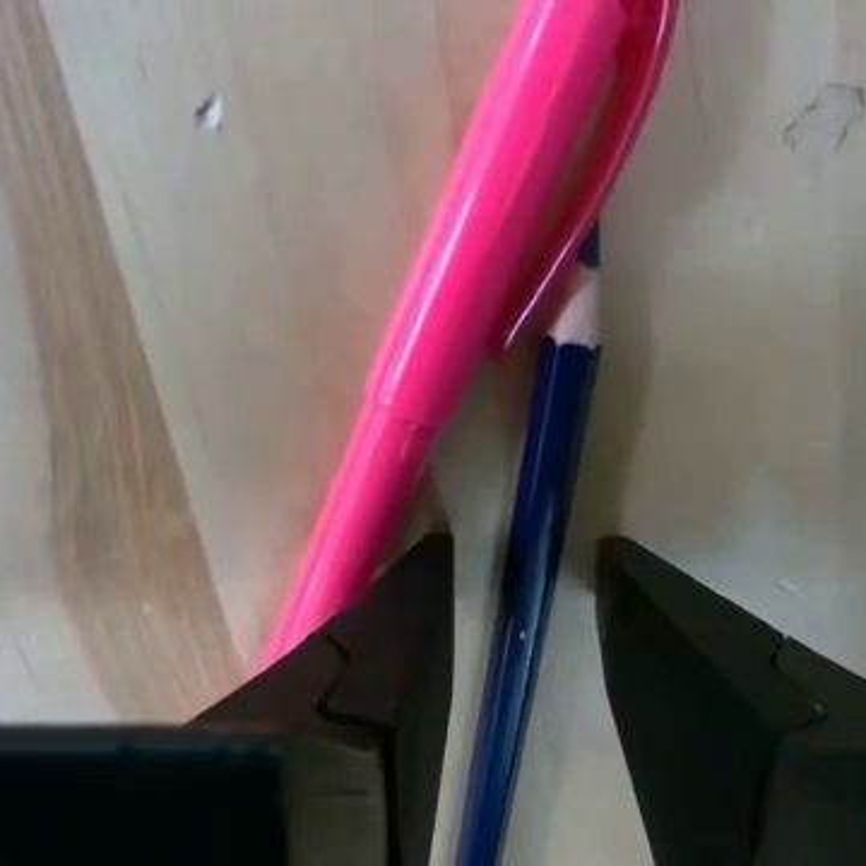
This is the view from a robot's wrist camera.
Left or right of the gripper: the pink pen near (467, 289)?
left
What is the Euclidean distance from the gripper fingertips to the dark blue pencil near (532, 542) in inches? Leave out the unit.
0.4
